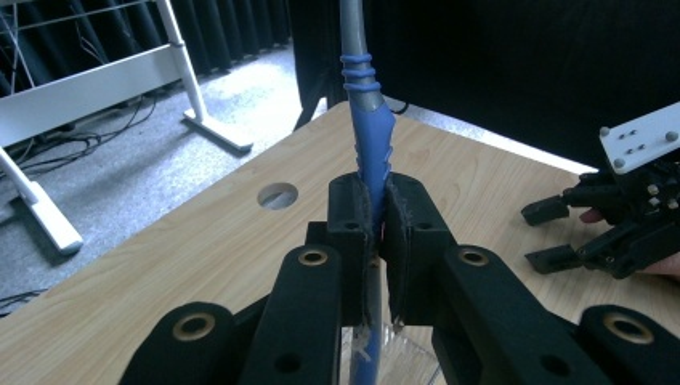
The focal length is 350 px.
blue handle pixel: (371, 148)
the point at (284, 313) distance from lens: 5.8 cm
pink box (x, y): no pink box in view
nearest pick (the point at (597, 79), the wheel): no wheel in view
